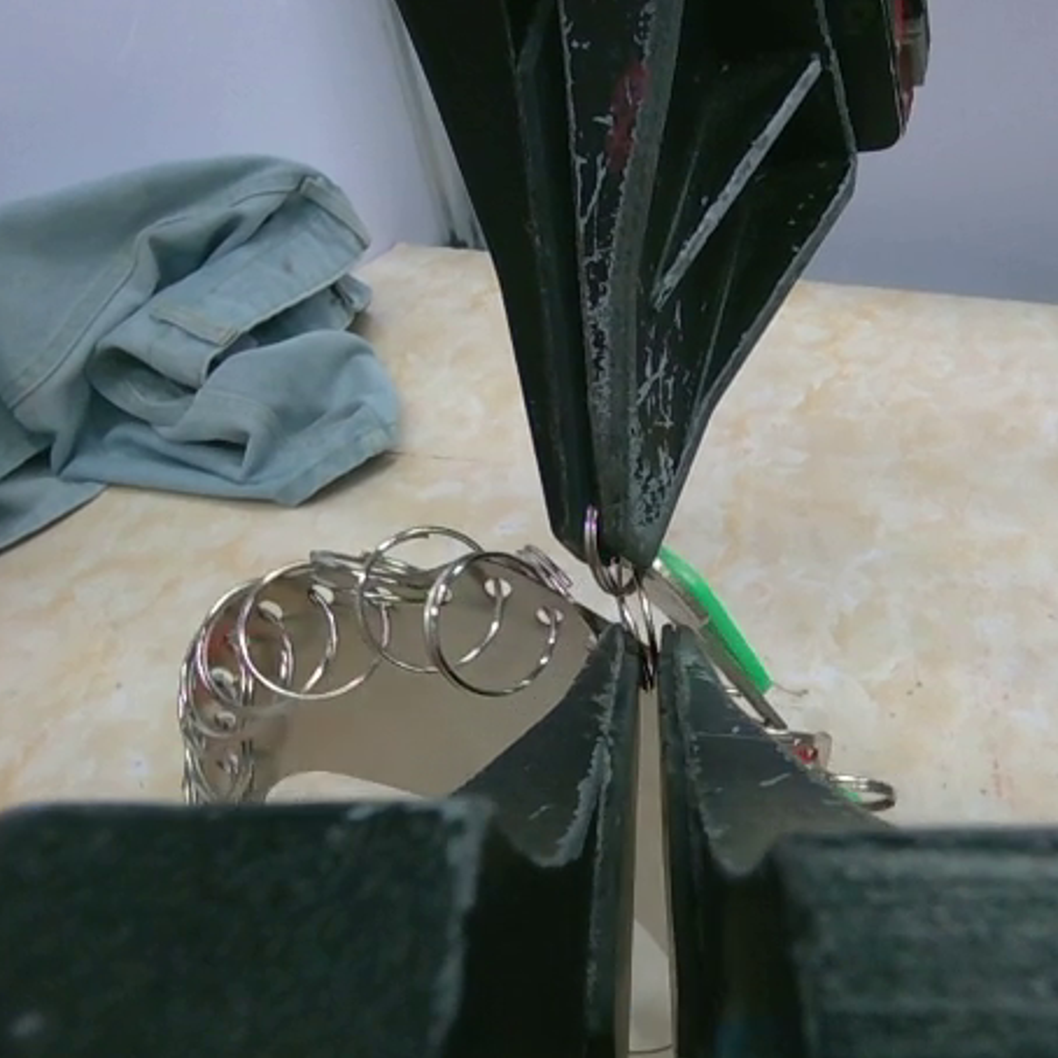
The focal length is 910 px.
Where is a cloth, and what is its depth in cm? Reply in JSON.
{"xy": [138, 327], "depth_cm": 53.0}
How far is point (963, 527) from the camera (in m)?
0.412
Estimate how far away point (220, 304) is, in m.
0.540
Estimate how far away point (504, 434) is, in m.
0.530
